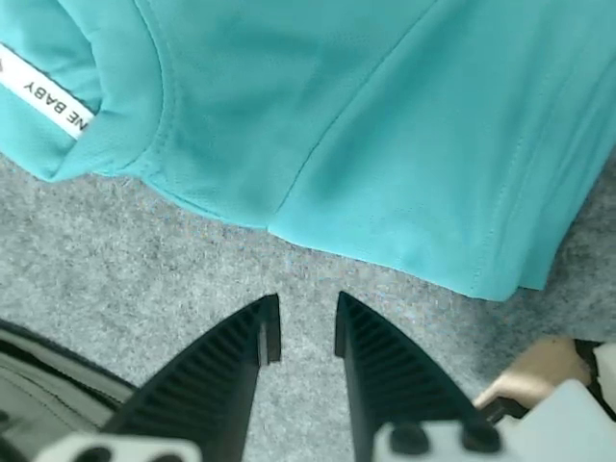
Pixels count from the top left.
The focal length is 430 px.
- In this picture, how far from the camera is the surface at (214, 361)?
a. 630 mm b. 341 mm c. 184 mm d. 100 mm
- d
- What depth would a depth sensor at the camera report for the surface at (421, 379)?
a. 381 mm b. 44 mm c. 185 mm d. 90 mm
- d
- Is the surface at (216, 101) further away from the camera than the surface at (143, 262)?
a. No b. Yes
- a
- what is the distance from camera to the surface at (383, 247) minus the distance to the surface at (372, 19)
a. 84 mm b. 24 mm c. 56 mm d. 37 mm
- b
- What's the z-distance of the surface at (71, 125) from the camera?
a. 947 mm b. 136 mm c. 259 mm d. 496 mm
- b
